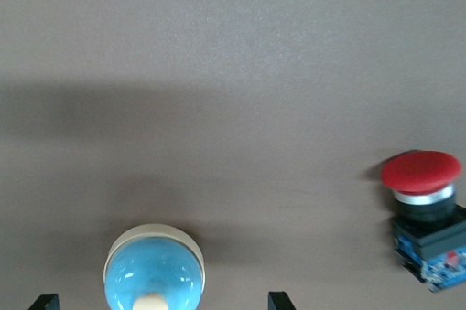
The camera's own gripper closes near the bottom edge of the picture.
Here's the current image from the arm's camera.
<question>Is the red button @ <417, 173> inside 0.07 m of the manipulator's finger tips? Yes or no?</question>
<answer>No.</answer>
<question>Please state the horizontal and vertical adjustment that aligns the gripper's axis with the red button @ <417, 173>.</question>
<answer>0.136 m to the right; 0.055 m up.</answer>
